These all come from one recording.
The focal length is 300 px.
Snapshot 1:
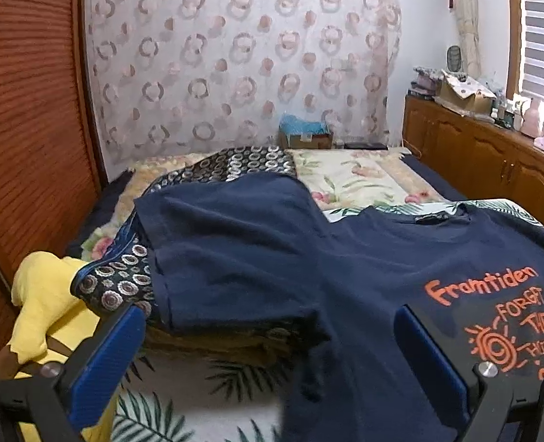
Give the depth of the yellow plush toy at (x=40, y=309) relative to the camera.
approx. 1.1 feet
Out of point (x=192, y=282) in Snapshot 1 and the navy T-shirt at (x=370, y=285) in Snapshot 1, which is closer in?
point (x=192, y=282) in Snapshot 1
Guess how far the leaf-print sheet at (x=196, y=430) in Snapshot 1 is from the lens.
approx. 0.6 feet
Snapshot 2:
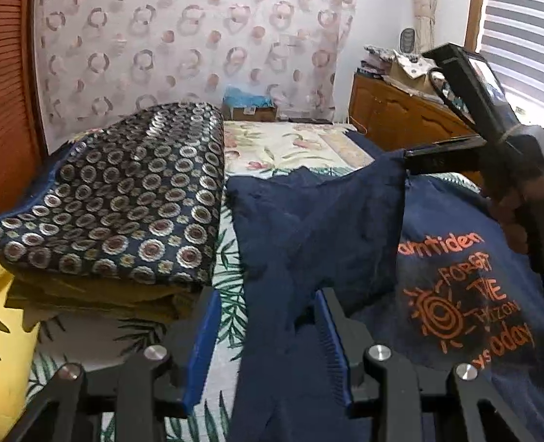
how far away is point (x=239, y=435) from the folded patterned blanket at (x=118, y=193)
approx. 0.6 feet
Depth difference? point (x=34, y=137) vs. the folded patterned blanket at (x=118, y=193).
approx. 2.2 feet
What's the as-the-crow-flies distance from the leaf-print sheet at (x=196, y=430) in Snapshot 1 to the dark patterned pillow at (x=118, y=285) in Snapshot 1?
approx. 0.4 feet
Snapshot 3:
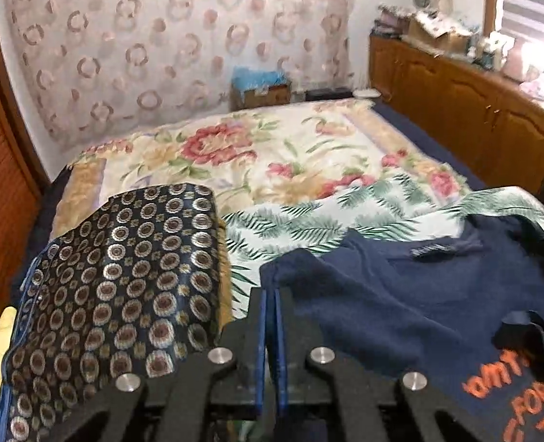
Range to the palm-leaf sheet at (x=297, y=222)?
approx. 2.2 feet
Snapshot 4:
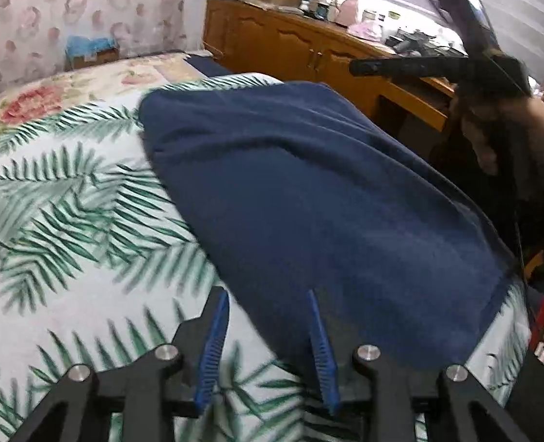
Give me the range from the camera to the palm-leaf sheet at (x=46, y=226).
approx. 0.6 feet
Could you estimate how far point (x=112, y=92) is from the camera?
approx. 3.0 feet
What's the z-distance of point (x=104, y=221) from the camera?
approx. 0.6 feet
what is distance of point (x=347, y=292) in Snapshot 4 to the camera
approx. 0.5 feet
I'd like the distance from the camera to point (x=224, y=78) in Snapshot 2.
approx. 6.2 feet
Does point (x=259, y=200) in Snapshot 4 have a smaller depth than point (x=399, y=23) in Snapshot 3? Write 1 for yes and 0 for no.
1
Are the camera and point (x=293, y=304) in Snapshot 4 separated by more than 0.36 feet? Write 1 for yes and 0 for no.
1
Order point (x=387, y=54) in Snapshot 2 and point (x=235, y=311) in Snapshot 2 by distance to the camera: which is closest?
point (x=235, y=311) in Snapshot 2
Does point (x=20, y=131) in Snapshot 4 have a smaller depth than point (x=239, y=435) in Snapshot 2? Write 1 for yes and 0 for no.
0
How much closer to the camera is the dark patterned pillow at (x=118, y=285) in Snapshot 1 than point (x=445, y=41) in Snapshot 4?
3.1 feet
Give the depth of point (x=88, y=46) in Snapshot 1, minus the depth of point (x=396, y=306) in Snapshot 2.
4.2 feet
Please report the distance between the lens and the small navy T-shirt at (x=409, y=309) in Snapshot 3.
approx. 0.8 feet
